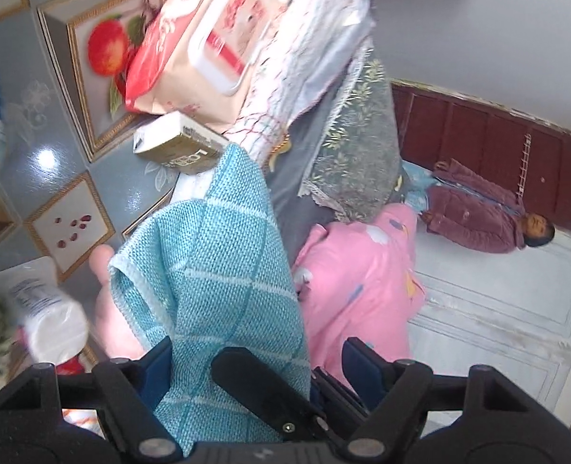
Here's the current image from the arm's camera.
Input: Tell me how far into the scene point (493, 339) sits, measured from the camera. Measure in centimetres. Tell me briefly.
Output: The estimated depth of point (493, 339) from the camera is 209.7 cm.
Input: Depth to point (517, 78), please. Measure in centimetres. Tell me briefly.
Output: Point (517, 78) appears at a camera distance of 185.3 cm.
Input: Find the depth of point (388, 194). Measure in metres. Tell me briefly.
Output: The estimated depth of point (388, 194) from the camera is 0.863 m.
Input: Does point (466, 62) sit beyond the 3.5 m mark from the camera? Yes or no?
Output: no
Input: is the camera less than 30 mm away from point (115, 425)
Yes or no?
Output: no
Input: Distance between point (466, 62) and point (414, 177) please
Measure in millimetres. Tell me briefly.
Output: The Euclidean distance from point (466, 62) to point (414, 177) measures 961 mm.
